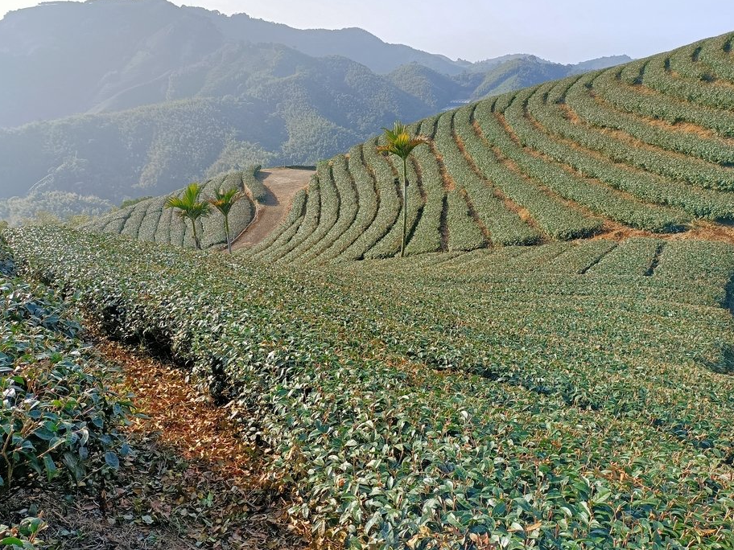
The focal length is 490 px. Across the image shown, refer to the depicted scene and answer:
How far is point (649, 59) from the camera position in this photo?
40708 mm

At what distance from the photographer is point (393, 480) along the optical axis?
321 cm

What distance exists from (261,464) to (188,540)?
1001 millimetres

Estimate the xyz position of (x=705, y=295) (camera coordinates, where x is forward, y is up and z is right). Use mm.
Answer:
(15037, -610, 10181)

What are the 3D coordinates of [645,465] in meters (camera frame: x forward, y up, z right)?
(3.86, -1.47, 2.15)

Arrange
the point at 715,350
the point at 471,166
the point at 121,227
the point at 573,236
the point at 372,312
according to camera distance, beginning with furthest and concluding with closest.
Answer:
1. the point at 121,227
2. the point at 471,166
3. the point at 573,236
4. the point at 715,350
5. the point at 372,312

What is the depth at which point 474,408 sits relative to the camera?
432cm

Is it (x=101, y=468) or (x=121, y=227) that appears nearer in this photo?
(x=101, y=468)

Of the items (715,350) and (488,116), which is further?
(488,116)

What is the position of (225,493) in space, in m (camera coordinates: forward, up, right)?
(4.40, -1.98, -1.28)

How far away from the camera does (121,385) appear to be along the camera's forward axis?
5693 mm

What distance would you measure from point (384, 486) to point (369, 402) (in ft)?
3.15

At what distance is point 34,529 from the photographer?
88.0 inches

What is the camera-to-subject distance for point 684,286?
1589 cm

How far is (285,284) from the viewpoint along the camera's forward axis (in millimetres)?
9446

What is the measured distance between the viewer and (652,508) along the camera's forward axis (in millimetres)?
3147

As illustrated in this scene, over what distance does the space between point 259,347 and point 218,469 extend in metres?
1.25

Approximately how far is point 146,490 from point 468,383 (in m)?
3.47

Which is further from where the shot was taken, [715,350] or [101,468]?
[715,350]

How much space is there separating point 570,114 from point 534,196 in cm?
1116

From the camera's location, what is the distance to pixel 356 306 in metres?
8.77

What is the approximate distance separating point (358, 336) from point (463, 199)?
84.6 ft

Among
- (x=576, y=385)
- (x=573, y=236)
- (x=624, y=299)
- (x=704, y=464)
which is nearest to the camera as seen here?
(x=704, y=464)
